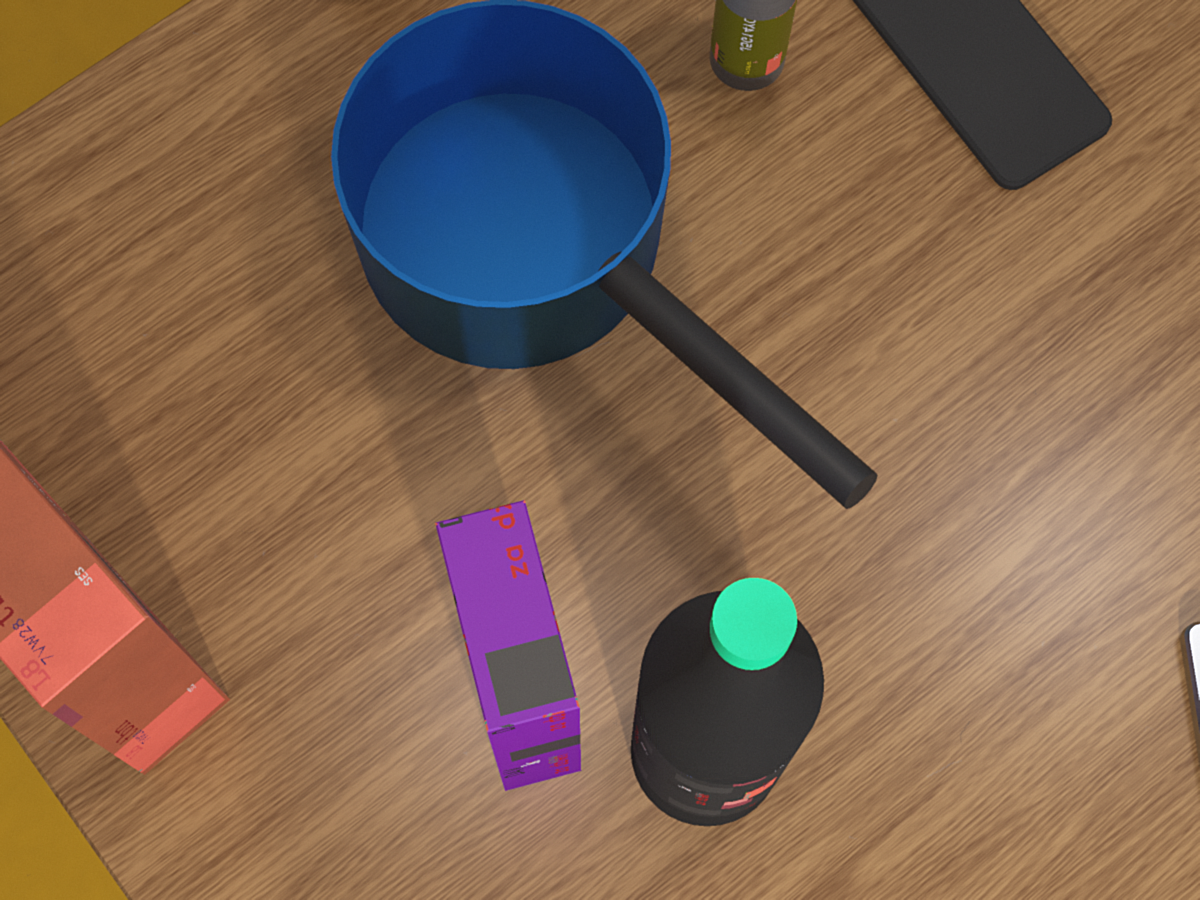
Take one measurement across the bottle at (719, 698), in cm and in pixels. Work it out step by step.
Actual span ≈ 7.4 cm
Endpoints: (645, 648), (797, 750)
Apparent span = √((797 - 645)² + (750 - 648)²) = 183 px
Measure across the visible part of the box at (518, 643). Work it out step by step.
Actual span ≈ 3.9 cm
Endpoints: (469, 656), (559, 634)
Apparent span = √((559 - 469)² + (656 - 634)²) = 93 px
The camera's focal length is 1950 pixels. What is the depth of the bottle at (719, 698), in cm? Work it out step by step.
Depth = focal length · actual span / apparent span = 1950 · 7.4 / 183 = 78.9 cm
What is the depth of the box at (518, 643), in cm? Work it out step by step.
Depth = focal length · actual span / apparent span = 1950 · 3.9 / 93 = 81.8 cm
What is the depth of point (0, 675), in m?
0.988
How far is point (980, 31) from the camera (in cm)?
109.3
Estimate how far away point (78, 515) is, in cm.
101.3
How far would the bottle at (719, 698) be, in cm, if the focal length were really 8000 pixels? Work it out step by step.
Depth = focal length · actual span / apparent span = 8000 · 7.4 / 183 = 323.5 cm
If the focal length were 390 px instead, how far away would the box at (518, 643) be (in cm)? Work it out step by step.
Depth = focal length · actual span / apparent span = 390 · 3.9 / 93 = 16.4 cm
